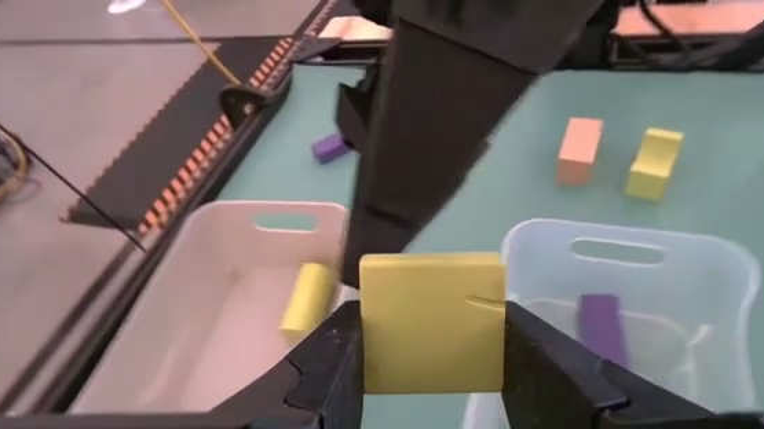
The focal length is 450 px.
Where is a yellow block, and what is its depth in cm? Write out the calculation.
Position in the image: (432, 321)
Edge pixels: (362, 324), (504, 322)
Size in the image = sqrt((504 - 362)^2 + (324 - 322)^2) = 142 px
Physical size ≈ 3.0 cm
Distance = focal length * physical size / size in the image = 450 * 3.0 / 142 = 9.5 cm
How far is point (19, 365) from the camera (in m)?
1.453
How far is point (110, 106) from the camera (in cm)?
241.1
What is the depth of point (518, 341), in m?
0.087
